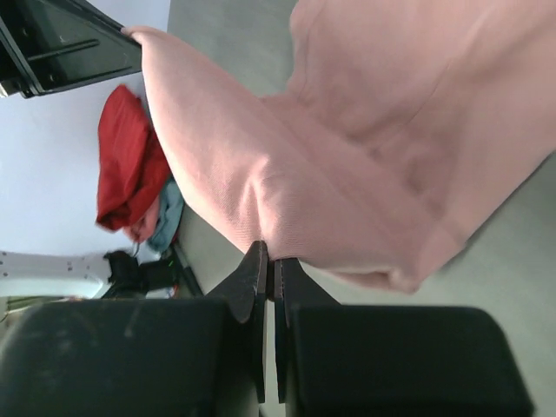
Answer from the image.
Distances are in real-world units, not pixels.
Pixel (x=517, y=38) lies at a distance from pixel (x=442, y=67) of about 4cm.
Behind pixel (x=209, y=102), at a greater camera distance, sits pixel (x=453, y=29), by 4cm.
The actual distance between pixel (x=95, y=189) and pixel (x=453, y=29) is close to 84cm.
Measured from the camera, the closer of pixel (x=322, y=34) and pixel (x=442, y=67) is pixel (x=442, y=67).
The range from the camera to pixel (x=95, y=189) is 83cm.
